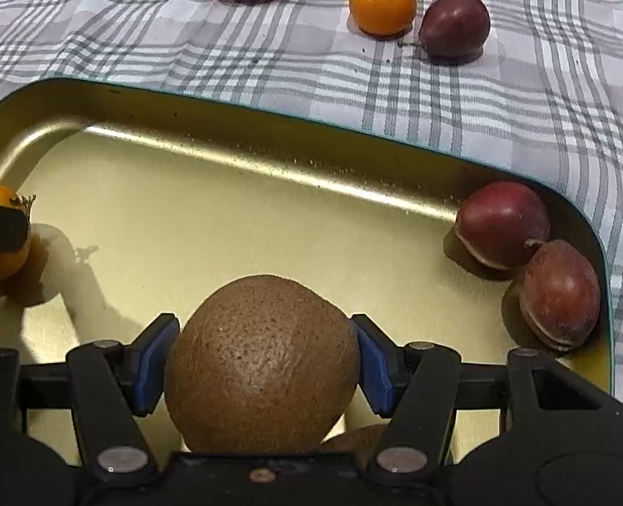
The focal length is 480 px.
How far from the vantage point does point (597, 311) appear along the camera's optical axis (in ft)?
0.530

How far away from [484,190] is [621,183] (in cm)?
7.8

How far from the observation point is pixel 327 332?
0.372 ft

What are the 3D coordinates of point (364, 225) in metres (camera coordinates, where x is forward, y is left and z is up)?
(0.213, -0.024, 0.012)

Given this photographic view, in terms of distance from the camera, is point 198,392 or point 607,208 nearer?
point 198,392

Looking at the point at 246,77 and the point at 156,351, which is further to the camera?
the point at 246,77

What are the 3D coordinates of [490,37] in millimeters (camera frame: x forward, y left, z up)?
(253, -112, 127)

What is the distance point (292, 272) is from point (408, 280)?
0.049 m

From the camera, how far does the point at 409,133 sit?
0.693 ft

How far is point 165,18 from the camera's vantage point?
273mm

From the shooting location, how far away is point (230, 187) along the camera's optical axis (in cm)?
22.2

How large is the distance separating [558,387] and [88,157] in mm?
235

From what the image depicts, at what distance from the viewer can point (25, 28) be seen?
0.937ft

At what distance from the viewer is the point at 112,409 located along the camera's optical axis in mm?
69

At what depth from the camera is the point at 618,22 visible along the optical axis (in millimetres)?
260

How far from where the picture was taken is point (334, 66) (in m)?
0.237

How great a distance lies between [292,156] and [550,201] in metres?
0.122

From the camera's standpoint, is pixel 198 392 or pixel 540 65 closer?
pixel 198 392

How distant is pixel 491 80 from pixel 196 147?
6.34 inches

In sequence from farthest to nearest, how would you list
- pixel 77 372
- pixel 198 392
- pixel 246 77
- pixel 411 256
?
pixel 246 77 → pixel 411 256 → pixel 198 392 → pixel 77 372

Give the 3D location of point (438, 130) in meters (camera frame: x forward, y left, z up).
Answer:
(0.211, -0.060, 0.056)

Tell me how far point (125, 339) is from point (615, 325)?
0.220 metres

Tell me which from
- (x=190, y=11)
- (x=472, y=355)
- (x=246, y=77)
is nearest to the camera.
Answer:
(x=472, y=355)
